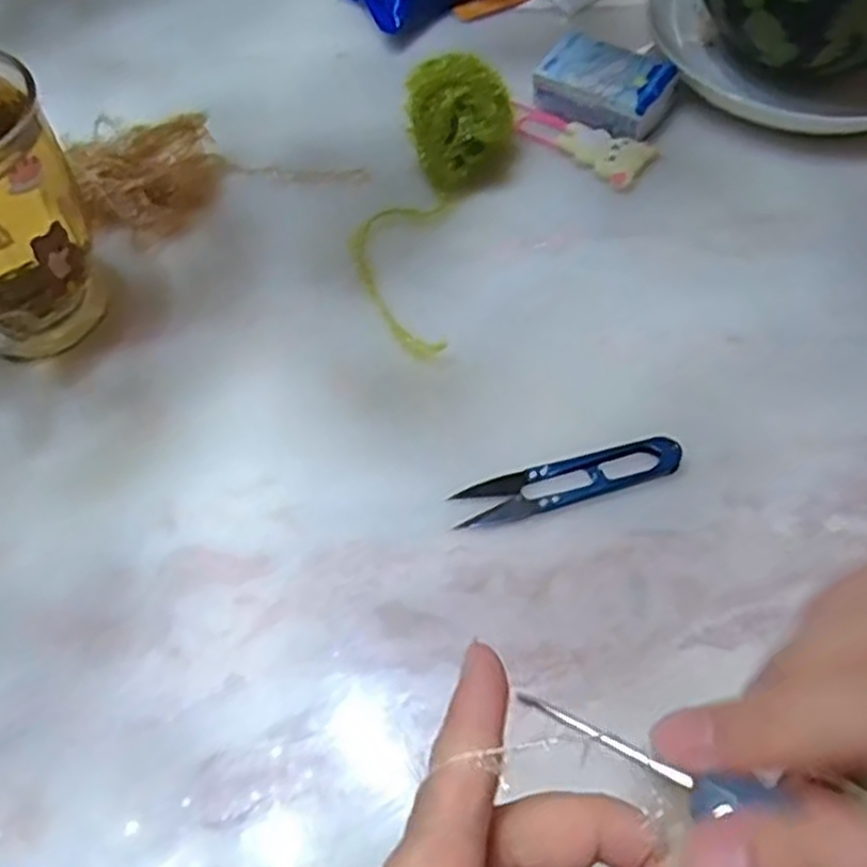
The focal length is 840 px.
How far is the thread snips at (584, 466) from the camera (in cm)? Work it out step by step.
Opposite edges: (458, 524), (680, 461)
Actual size ~ 10.3 cm
Size in the image = sqrt((680 - 458)**2 + (524 - 461)**2) = 231 px
Depth = focal length * actual size / size in the image = 840 * 10.3 / 231 = 37.5 cm
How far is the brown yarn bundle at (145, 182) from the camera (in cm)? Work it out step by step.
Opposite edges: (69, 164), (226, 164)
Actual size ~ 8.7 cm
Size in the image = 226 - 69 = 157 px
Depth = focal length * actual size / size in the image = 840 * 8.7 / 157 = 46.5 cm
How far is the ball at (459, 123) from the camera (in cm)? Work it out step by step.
Opposite edges: (453, 51), (453, 194)
Actual size ~ 8.0 cm
Size in the image = 194 - 51 = 143 px
Depth = focal length * actual size / size in the image = 840 * 8.0 / 143 = 47.0 cm
